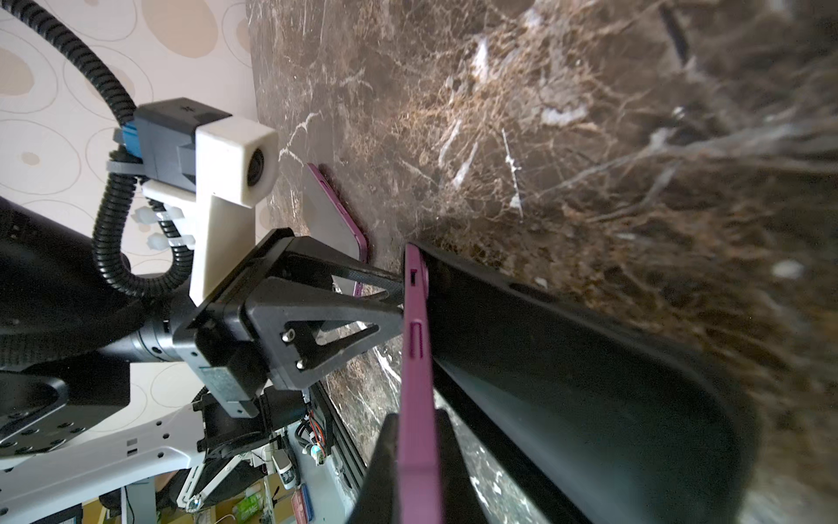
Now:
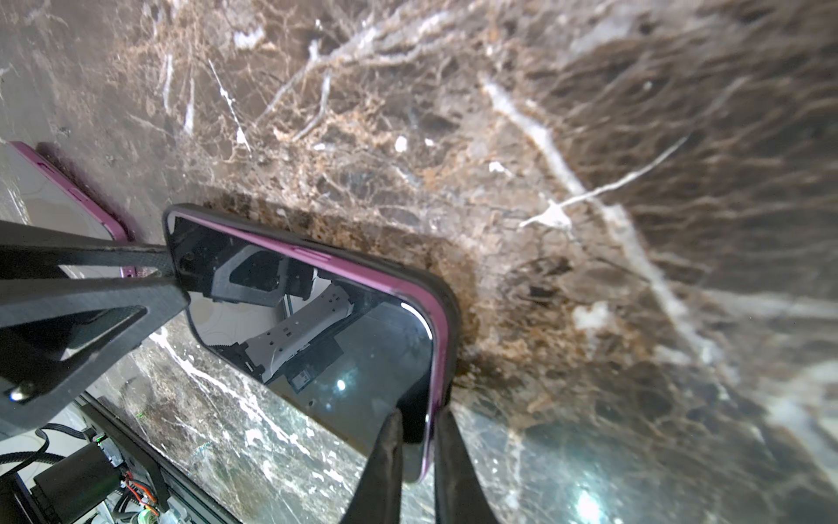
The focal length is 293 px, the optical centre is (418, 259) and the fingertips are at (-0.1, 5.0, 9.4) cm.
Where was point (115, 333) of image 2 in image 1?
[355, 338]
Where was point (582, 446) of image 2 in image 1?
out of view
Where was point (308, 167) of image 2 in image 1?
[599, 252]
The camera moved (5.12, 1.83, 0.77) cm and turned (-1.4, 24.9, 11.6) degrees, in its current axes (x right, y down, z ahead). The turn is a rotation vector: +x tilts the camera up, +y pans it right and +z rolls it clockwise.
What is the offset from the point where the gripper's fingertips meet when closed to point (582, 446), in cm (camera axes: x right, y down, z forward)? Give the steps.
Match in image 1: out of view, so can't triangulate
Estimated depth ≈ 8.6 cm
Right of the camera ≈ 4.8 cm
Down from the camera ≈ 5.2 cm
Offset = (right, down, depth) − fingertips = (4.8, 5.2, 8.6) − (-0.1, 5.0, 9.4) = (4.9, 0.2, -0.8) cm
Between the fingers? maybe
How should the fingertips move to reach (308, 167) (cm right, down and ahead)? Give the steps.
Match in image 1: (599, 252)
Lens distortion: small
Corrected for the turn = (599, 252) rotated by (1.4, -24.9, -11.6) degrees = (449, 227)
Shift in x = 449 − 308 = 141 px
Pixels from centre = 449 − 418 = 31 px
Depth = (focal length × move right − pixels from centre × move ahead) / shift = (293 × 5.12 − 31 × 0.77) / 141 = (1500.16 − 23.87) / 141 = 1476.29 / 141 = 10.5 cm
Right of the camera ≈ -4.0 cm
Down from the camera ≈ -3.1 cm
Offset = (right, down, depth) − fingertips = (-4.0, -3.1, 10.5) − (-0.1, 5.0, 9.4) = (-3.9, -8.1, 1.1) cm
Between the fingers? no
